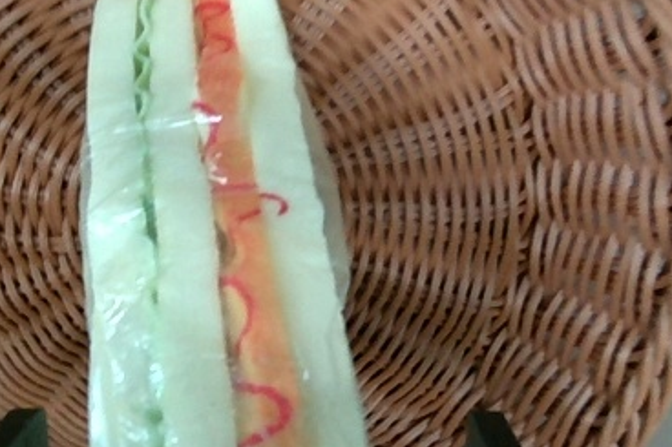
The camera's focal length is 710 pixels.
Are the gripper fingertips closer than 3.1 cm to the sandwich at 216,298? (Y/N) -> N
